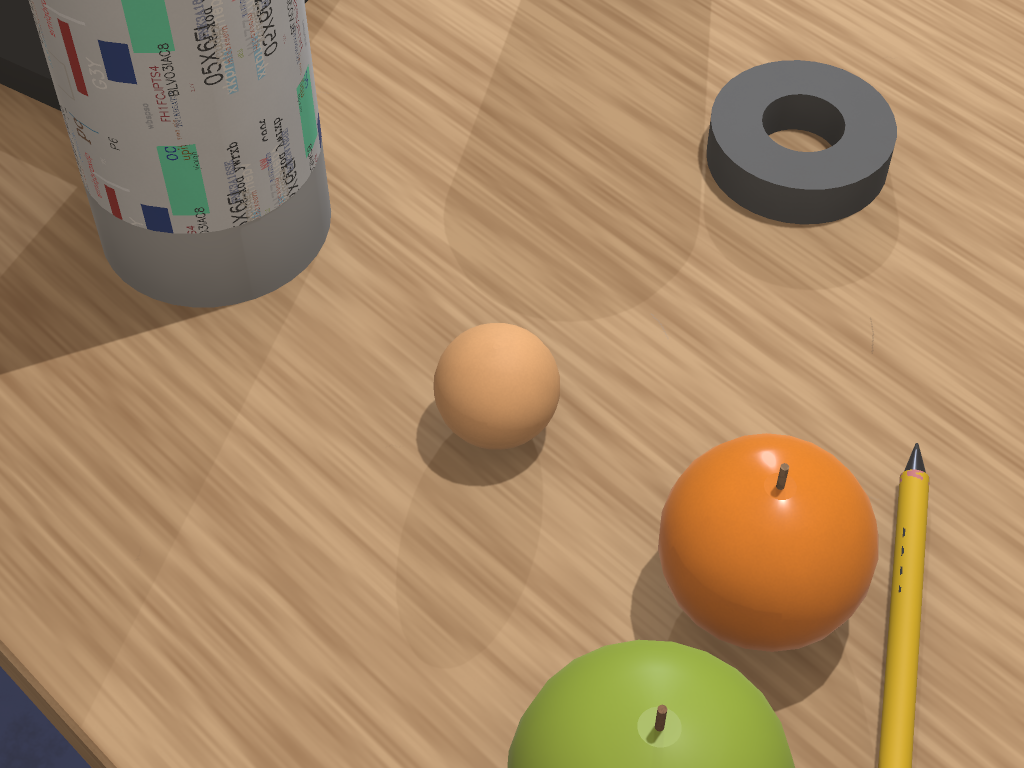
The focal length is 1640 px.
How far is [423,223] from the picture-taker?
2.058ft

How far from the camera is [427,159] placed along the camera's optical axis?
2.126 feet

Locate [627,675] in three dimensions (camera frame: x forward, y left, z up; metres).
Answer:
(0.433, -0.031, -0.077)

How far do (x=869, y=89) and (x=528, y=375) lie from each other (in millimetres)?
207

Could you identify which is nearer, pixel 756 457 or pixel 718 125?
pixel 756 457

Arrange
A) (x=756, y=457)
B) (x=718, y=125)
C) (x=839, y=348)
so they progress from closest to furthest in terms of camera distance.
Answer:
(x=756, y=457), (x=839, y=348), (x=718, y=125)

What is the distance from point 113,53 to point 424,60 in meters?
0.200

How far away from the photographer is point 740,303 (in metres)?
0.603

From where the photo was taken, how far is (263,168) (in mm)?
560

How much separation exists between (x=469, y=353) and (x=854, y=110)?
0.202 metres

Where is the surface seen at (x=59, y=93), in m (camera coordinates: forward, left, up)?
(0.545, 0.150, 0.097)

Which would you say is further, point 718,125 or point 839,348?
point 718,125

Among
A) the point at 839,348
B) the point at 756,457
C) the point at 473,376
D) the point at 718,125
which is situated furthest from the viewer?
the point at 718,125

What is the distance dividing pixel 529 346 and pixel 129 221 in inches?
5.89

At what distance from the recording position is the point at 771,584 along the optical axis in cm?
47.3

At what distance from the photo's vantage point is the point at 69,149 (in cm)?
65.2

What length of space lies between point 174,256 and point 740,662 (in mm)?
242

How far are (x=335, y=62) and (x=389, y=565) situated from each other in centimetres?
24.5

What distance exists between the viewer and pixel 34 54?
26.00 inches

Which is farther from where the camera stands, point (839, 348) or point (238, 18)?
point (839, 348)

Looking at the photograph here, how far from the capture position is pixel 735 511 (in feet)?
1.568

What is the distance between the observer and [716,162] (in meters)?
0.634

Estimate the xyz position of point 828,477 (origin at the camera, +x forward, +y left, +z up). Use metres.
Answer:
(0.486, -0.094, -0.028)
